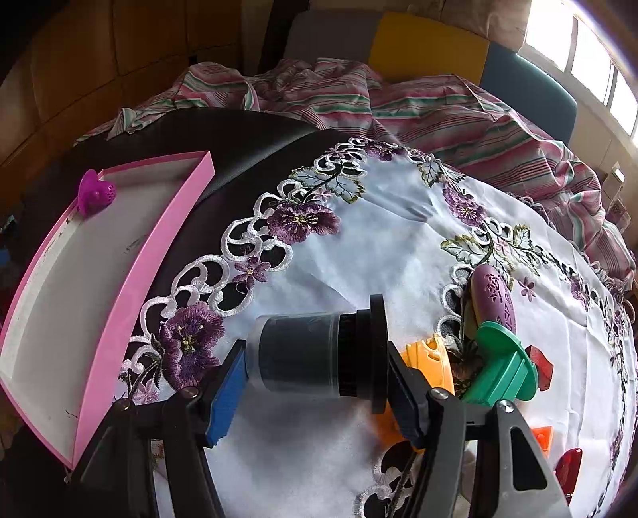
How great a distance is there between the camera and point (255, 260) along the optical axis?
17.8cm

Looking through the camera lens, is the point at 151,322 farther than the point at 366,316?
Yes

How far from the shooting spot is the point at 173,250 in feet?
0.589

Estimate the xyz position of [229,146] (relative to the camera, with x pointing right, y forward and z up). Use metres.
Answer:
(-0.120, 0.300, 0.189)

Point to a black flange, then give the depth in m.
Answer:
(319, 356), 0.100 m

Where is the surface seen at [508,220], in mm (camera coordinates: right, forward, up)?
(260, 244, 78)

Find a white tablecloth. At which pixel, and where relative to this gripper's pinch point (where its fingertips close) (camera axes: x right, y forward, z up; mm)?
(359,255), offset (35, 62, 55)

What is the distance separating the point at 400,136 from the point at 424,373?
0.507 m

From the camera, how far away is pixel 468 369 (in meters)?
0.144

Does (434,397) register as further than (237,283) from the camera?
No

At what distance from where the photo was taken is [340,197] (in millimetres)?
230

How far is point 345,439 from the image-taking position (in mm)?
117

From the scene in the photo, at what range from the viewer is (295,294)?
16.7cm

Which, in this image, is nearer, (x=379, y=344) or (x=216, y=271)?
(x=379, y=344)

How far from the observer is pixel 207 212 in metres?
0.209

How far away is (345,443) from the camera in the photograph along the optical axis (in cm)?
11.6

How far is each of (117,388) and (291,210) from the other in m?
0.201

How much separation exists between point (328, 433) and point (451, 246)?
193mm

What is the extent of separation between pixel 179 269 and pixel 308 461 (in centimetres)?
15.9
